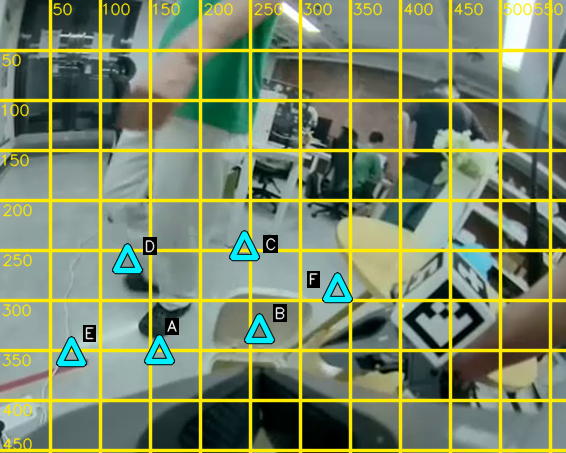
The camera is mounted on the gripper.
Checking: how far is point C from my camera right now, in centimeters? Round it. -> 167
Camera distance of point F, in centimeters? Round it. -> 159
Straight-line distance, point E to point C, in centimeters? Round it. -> 130
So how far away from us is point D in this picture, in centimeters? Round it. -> 109
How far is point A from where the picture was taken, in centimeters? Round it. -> 71
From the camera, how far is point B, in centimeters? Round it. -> 42
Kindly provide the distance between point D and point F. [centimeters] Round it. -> 145
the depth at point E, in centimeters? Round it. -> 53
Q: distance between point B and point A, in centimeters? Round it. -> 61
